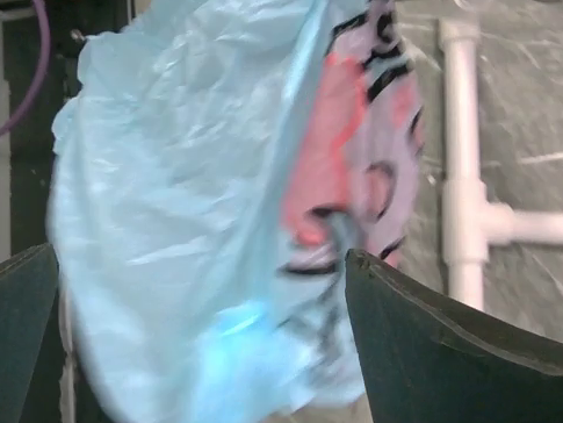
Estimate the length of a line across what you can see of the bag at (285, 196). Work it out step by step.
Actual size ≈ 14.5 cm
Edges: (52, 196), (413, 196)
Size in the image = 413 - 52 = 361 px
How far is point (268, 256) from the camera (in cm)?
18.4
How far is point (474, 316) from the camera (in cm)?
9.3
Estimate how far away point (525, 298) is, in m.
0.42
